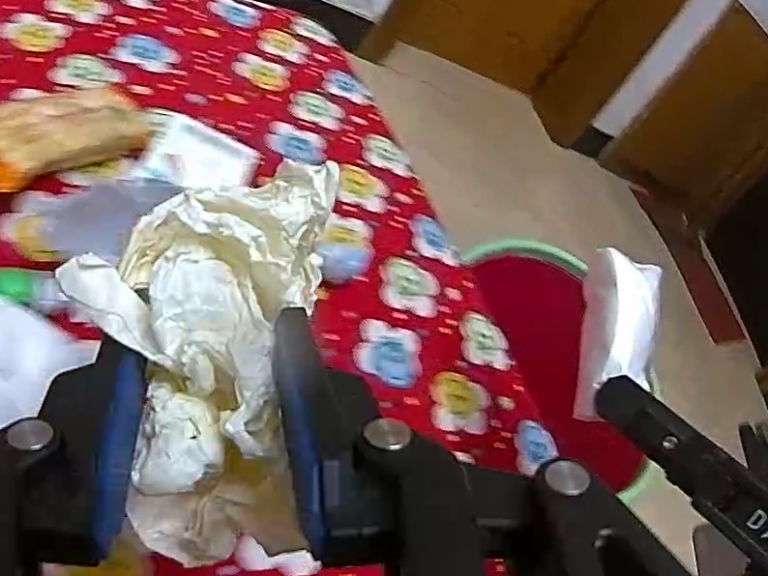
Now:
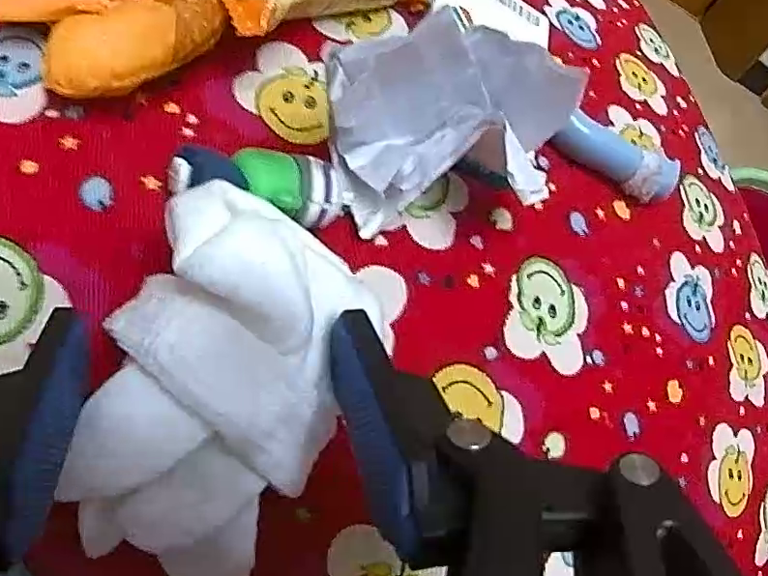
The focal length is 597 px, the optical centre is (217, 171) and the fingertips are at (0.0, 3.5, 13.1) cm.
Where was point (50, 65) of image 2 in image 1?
out of view
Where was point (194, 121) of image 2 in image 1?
out of view
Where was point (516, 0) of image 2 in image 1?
[226, 139]
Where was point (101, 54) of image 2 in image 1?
out of view
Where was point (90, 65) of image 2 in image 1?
out of view
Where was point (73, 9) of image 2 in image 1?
out of view
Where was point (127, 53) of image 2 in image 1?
out of view
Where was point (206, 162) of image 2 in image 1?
out of view
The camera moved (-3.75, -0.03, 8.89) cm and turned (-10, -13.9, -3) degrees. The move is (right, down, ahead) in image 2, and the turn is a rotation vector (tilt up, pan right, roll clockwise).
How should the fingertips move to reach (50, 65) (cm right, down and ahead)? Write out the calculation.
In image 1: out of view, so can't triangulate
Depth by eye ≈ 15.1 cm
Right of the camera ≈ -4.4 cm
Down from the camera ≈ -2.8 cm
From the fingertips = (right, down, depth) − fingertips = (-4.4, -2.8, 15.1) − (0.0, 3.5, 13.1) = (-4.4, -6.3, 2.0) cm
Between the fingers? no
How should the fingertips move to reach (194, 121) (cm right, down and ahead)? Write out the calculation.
In image 1: out of view, so can't triangulate
Depth by eye ≈ 16.9 cm
Right of the camera = (x − centre x) × depth ÷ focal length = (194 − 217) × 16.9 ÷ 597 = -0.7 cm
Down from the camera = (y − centre y) × depth ÷ focal length = (121 − 171) × 16.9 ÷ 597 = -1.4 cm
From the fingertips = (right, down, depth) − fingertips = (-0.7, -1.4, 16.9) − (0.0, 3.5, 13.1) = (-0.7, -4.9, 3.8) cm
Between the fingers? no
